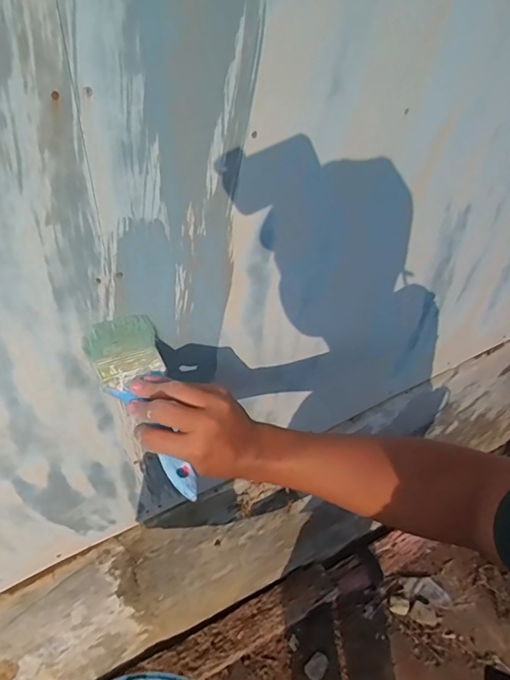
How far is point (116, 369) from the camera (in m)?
0.453
